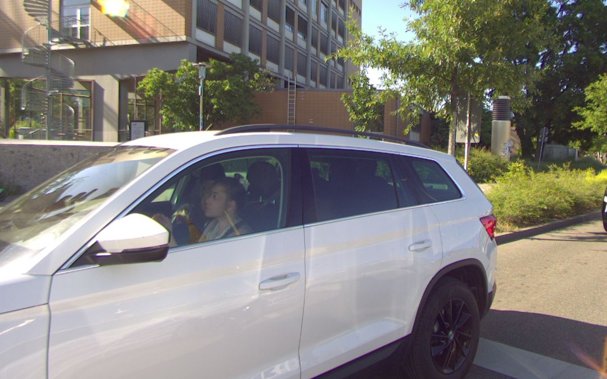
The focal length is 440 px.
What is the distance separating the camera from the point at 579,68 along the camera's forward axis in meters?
32.6

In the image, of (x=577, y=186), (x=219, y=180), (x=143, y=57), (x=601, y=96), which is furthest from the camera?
(x=143, y=57)

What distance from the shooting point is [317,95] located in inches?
1122

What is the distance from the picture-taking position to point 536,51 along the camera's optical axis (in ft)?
111

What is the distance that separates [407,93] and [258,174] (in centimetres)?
674

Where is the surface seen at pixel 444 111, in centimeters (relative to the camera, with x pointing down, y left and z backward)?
(-161, -302, -923)

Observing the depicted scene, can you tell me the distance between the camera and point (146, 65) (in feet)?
92.1

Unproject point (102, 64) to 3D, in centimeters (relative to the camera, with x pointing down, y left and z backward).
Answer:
(-806, 1337, -2938)

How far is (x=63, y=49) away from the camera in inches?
1193

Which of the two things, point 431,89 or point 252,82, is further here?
point 252,82

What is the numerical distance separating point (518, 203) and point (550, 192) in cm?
232

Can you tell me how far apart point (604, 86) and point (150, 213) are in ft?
57.5

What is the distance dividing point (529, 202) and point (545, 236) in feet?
4.53

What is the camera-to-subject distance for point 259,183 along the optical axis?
8.02 feet

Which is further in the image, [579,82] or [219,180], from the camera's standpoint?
[579,82]

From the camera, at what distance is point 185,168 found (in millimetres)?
1890

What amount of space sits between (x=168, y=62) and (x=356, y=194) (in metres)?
27.0

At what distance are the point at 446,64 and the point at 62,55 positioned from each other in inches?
1203

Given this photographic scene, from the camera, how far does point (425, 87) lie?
342 inches

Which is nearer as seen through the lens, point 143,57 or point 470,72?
point 470,72

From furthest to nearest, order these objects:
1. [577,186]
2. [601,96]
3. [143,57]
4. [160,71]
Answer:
[143,57] → [160,71] → [601,96] → [577,186]

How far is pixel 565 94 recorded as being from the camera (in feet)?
104

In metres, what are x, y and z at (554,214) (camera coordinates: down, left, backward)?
(0.58, -5.98, -10.26)
